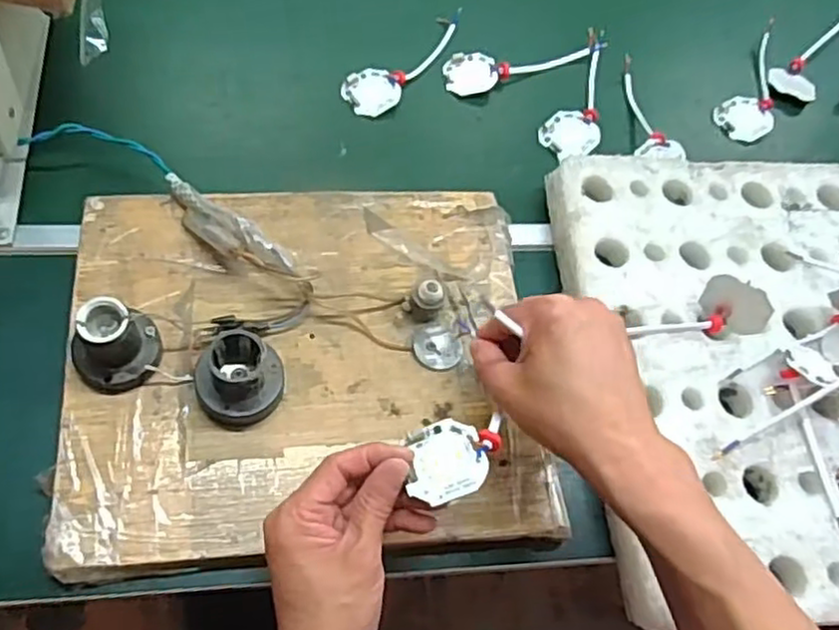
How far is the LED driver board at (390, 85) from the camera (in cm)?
66.4
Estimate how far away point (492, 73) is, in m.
0.671
